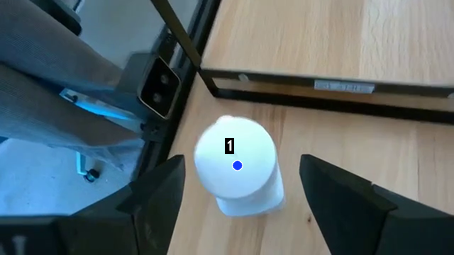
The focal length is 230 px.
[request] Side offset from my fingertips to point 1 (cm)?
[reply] 0.6 cm left
